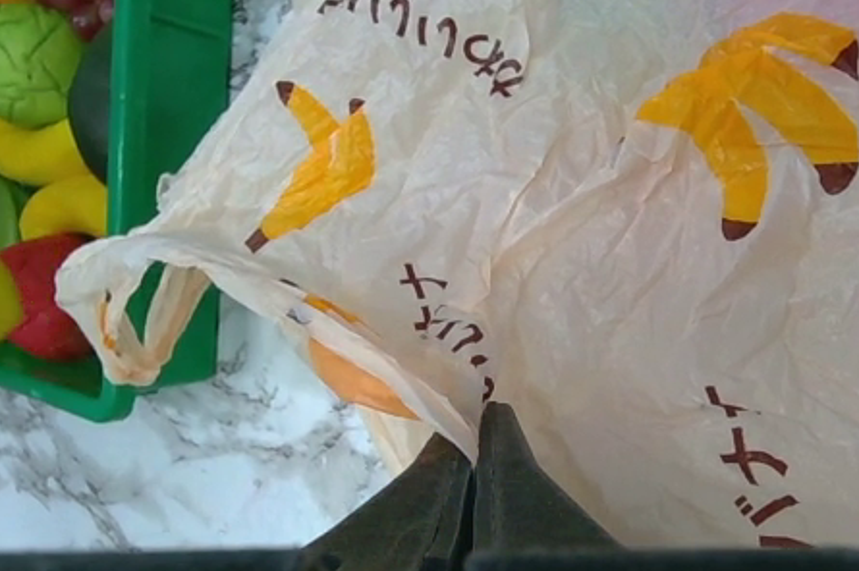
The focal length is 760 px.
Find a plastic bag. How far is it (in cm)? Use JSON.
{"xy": [713, 161], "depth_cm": 18.2}
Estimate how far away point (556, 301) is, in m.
0.171
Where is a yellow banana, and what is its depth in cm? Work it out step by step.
Pixel: (738, 74)
Edges: (721, 43), (833, 193)
Span in pixels = sqrt((833 - 721)**2 + (193 - 43)**2) = 187 px
Real span ~ 4.6 cm
Depth = focal length * real span / span in pixels = 760 * 4.6 / 187 = 18.7 cm
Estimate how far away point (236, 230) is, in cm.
17.5
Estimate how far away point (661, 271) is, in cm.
17.7
